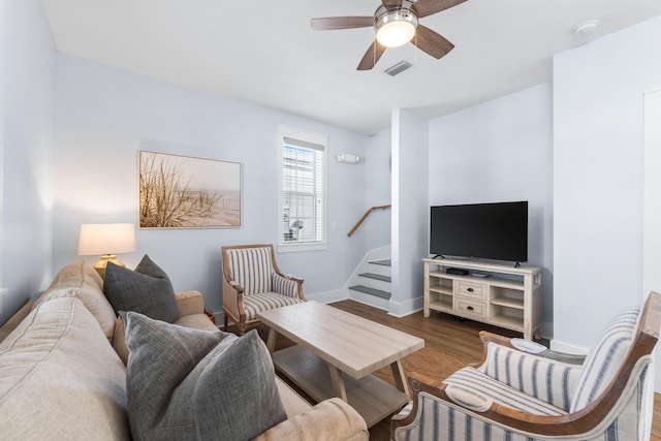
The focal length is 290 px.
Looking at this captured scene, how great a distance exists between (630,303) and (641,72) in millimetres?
1796

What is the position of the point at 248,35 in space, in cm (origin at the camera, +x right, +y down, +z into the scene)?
(-66, -148, 230)

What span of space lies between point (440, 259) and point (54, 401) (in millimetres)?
3732

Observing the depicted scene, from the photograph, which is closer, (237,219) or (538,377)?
(538,377)

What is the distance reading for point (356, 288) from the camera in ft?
15.0

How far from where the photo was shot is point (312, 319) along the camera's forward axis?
2236mm

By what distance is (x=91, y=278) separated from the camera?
1.76 m

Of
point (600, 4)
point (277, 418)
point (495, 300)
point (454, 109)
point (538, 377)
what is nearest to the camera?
point (277, 418)

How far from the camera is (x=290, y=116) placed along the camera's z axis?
3967 mm

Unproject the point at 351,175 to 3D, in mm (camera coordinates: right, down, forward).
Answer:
(350, -751, 4734)

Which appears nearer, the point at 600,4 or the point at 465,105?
the point at 600,4

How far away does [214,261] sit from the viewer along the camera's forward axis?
3.35 m

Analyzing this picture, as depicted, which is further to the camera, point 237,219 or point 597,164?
point 237,219

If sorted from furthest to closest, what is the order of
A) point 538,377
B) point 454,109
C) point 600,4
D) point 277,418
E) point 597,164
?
point 454,109, point 597,164, point 600,4, point 538,377, point 277,418

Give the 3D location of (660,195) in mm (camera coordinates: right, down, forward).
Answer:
(2438, -183, 2117)

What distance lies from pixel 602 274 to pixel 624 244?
0.29m

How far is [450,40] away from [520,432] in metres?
2.64

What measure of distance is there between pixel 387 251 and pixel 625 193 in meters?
3.06

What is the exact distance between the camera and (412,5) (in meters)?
1.67

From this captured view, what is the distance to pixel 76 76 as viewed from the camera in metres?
2.60

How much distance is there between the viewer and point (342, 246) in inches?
182

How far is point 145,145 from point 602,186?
4221 mm

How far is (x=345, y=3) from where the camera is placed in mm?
1986
